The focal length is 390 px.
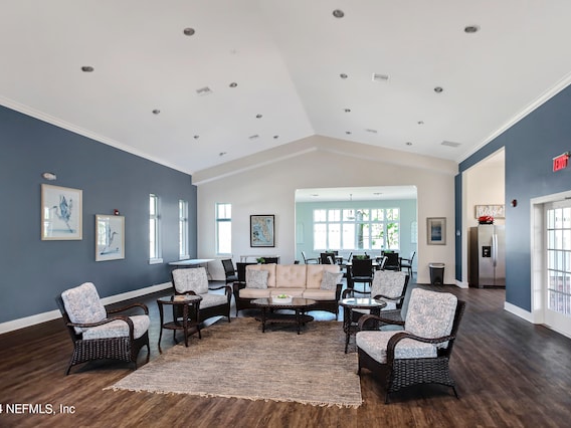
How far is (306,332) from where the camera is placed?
5.53 m

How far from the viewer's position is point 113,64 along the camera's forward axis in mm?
5316

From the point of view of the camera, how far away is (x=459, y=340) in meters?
5.06

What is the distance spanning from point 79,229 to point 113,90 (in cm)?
265

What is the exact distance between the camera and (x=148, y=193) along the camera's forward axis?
9363 millimetres

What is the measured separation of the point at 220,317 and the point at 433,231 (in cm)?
691

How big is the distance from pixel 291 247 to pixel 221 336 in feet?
20.8

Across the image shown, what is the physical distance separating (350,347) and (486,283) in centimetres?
655

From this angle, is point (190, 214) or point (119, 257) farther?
point (190, 214)

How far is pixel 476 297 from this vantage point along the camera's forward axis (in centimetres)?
833

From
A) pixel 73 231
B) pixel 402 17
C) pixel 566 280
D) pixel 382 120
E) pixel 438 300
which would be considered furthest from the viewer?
pixel 382 120

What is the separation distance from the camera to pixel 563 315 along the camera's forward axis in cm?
530

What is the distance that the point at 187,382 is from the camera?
368 cm

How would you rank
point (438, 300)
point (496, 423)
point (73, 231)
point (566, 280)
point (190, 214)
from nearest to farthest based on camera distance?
1. point (496, 423)
2. point (438, 300)
3. point (566, 280)
4. point (73, 231)
5. point (190, 214)

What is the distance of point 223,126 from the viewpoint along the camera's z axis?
339 inches

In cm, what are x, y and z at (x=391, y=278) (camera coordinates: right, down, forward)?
(153, 94, 555)

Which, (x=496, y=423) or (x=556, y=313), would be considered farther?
(x=556, y=313)

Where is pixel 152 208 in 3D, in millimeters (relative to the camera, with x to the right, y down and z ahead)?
(-3382, -140, 9832)

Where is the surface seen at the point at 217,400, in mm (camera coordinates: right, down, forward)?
(-581, 1598, 3311)

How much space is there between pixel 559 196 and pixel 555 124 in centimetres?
99

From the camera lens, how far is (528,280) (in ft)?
20.1

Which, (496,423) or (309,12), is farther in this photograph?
(309,12)

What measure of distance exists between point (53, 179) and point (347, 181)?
7441 millimetres
